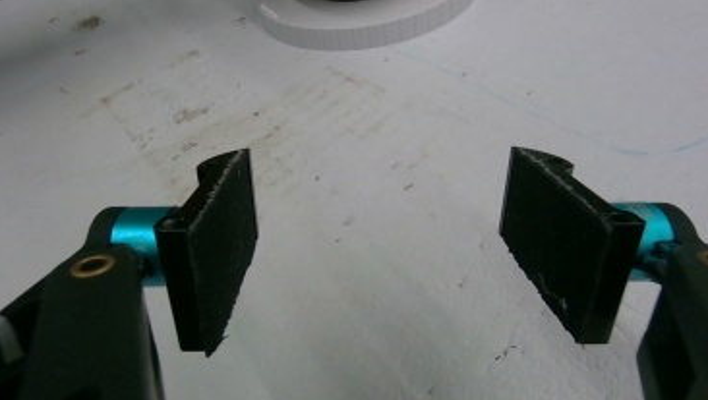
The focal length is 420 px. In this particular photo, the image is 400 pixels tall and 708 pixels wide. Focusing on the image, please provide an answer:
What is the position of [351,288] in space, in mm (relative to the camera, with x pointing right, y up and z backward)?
(-1, -34, -161)

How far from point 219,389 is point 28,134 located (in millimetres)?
236

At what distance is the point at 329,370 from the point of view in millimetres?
142

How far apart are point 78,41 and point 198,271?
0.375 m

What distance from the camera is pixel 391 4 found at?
0.909ft

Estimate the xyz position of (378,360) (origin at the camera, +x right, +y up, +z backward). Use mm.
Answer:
(8, -54, -142)

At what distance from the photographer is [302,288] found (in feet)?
0.539

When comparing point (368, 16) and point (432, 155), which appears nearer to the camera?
point (432, 155)

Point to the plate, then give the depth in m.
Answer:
[372,14], 0.272 m

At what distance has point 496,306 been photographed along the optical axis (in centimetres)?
14.8

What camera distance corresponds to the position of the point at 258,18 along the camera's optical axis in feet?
1.068

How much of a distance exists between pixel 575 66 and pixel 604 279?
18.9 cm

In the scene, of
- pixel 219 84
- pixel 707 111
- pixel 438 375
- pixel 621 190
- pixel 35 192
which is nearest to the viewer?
pixel 438 375

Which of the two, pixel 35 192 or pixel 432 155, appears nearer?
pixel 432 155

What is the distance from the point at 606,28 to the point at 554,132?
0.100 meters

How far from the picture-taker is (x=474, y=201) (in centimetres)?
17.9

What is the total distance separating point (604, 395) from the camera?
0.126 m

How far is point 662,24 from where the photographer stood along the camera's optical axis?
24.0 cm
